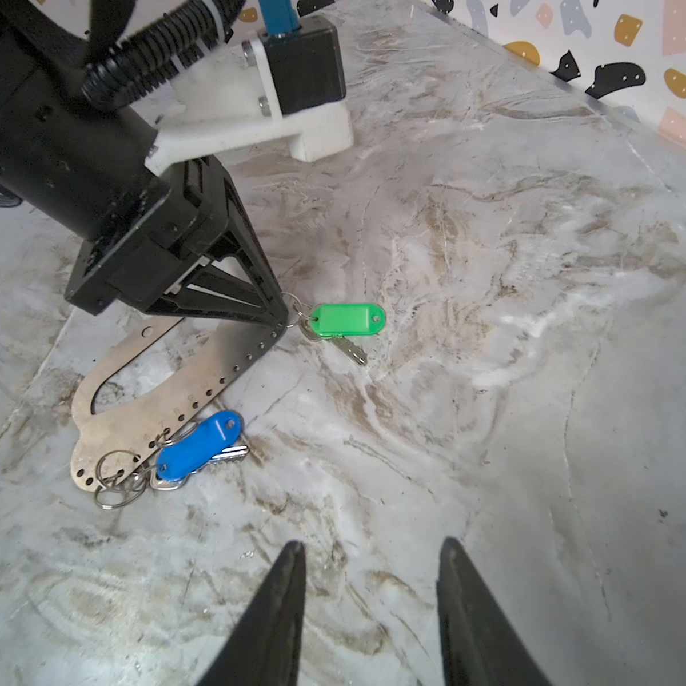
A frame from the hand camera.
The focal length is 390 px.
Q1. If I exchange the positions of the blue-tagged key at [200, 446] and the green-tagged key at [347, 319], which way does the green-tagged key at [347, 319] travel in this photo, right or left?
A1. Left

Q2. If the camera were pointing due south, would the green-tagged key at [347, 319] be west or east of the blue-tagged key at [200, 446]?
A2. West

